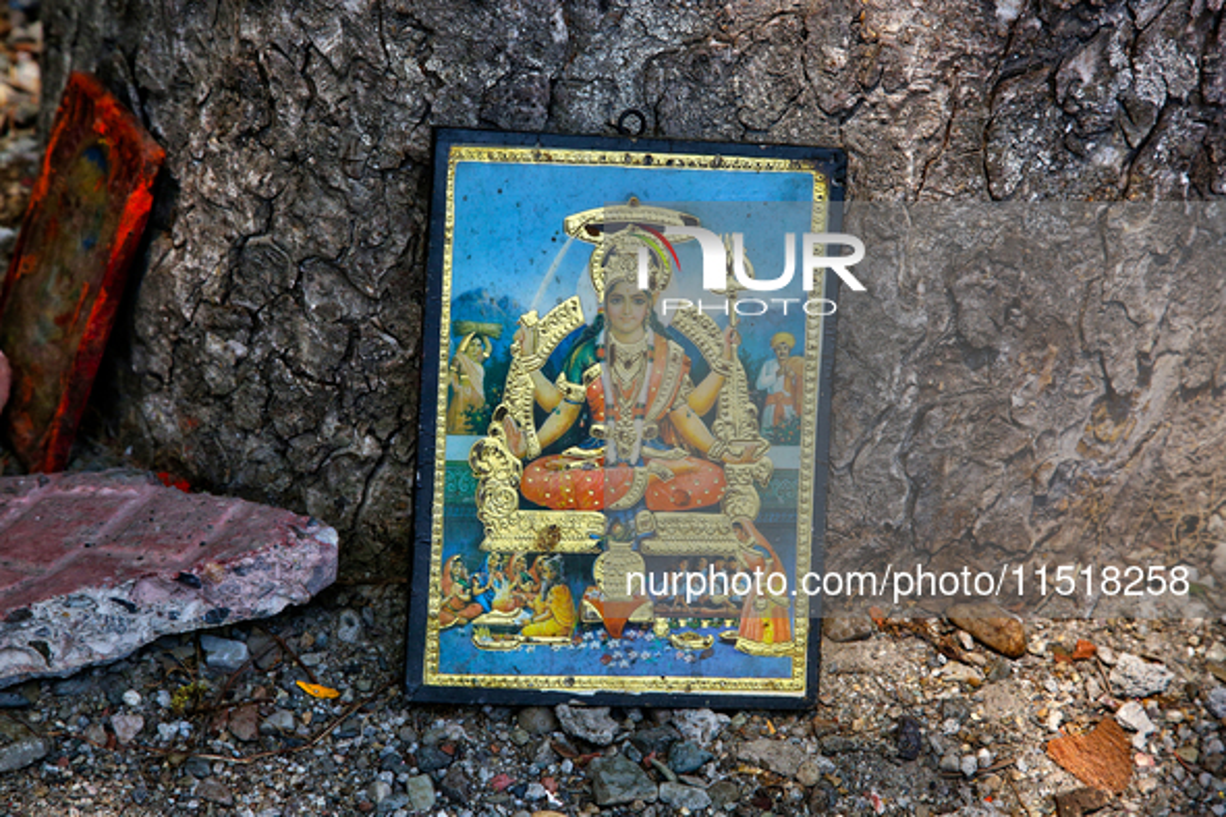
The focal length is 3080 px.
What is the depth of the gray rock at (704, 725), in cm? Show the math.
Endpoints: (671, 720), (730, 720)
Real size: about 2.7 cm
Apparent size = 730 - 671 = 59 px
Distance = focal length * real size / apparent size = 3080 * 2.7 / 59 = 140.9 cm
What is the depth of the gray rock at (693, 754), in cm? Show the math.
Endpoints: (667, 757), (712, 757)
Real size: about 2.0 cm
Apparent size = 712 - 667 = 45 px
Distance = focal length * real size / apparent size = 3080 * 2.0 / 45 = 136.9 cm
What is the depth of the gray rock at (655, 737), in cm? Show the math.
Endpoints: (631, 742), (680, 735)
Real size: about 2.2 cm
Apparent size = sqrt((680 - 631)^2 + (742 - 735)^2) = 49 px
Distance = focal length * real size / apparent size = 3080 * 2.2 / 49 = 138.3 cm
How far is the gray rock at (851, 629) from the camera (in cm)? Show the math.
Endpoints: (822, 630), (875, 626)
Real size: about 2.4 cm
Apparent size = sqrt((875 - 822)^2 + (630 - 626)^2) = 53 px
Distance = focal length * real size / apparent size = 3080 * 2.4 / 53 = 139.5 cm
